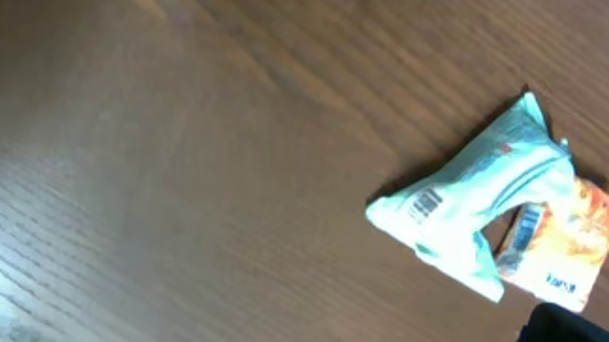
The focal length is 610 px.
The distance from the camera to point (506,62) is 40.0 centimeters.
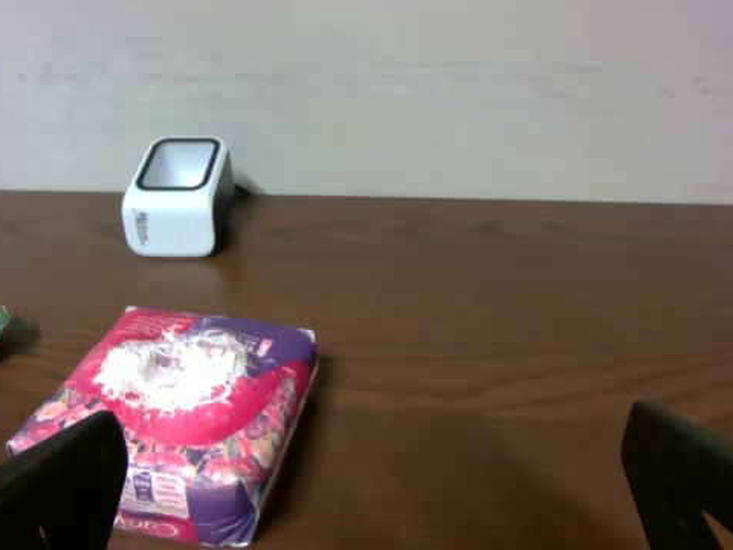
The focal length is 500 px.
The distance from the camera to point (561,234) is 52.3 centimeters.
